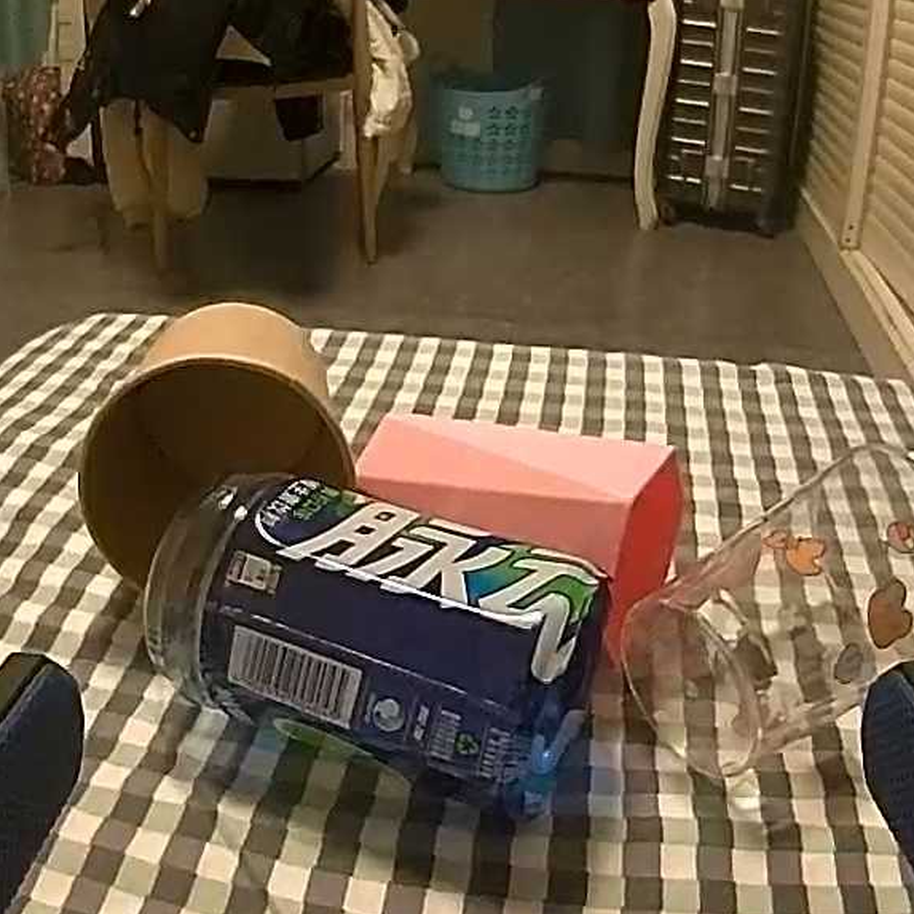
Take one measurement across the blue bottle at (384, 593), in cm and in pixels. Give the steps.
Physical span ≈ 6.0 cm
Opposite edges: (334, 739), (413, 511)
Apparent span = √((413 - 334)² + (739 - 511)²) = 241 px
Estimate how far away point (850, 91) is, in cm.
199.1
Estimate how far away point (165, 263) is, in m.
2.01
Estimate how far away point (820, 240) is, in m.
2.18
